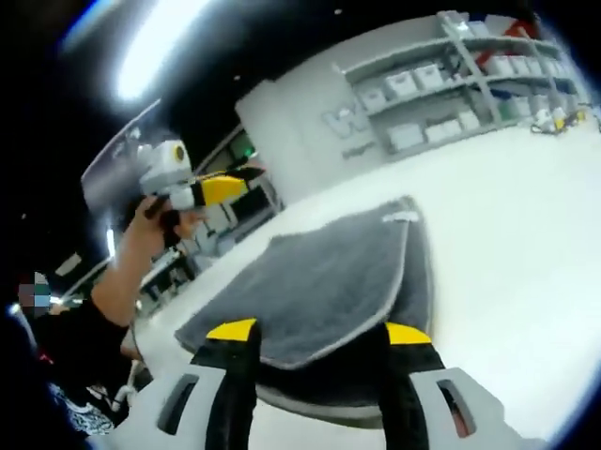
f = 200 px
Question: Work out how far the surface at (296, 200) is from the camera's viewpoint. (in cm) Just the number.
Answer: 294.8

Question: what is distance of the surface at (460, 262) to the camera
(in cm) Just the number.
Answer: 14.5

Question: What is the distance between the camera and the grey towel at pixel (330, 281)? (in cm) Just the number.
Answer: 20.6

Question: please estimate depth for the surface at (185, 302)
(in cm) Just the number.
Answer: 46.0

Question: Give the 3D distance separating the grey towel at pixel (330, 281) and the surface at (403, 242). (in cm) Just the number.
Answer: 9.0

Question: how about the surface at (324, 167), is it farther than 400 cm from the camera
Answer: no

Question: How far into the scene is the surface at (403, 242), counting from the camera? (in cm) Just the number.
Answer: 20.0

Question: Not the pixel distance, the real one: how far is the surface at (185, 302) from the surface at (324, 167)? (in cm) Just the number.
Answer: 259.3

